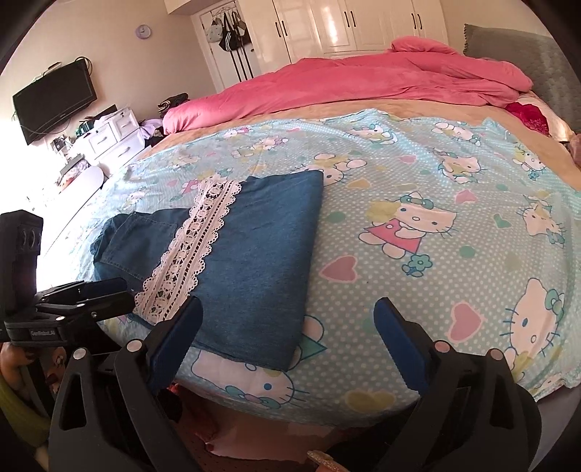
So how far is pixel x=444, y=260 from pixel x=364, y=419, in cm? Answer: 15.0 cm
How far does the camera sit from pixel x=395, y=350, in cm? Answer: 8.1 cm
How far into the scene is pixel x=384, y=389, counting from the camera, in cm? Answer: 12.1 cm
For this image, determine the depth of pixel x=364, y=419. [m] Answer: 0.128 m
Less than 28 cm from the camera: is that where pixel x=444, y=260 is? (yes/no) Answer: yes
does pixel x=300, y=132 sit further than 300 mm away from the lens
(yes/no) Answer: yes
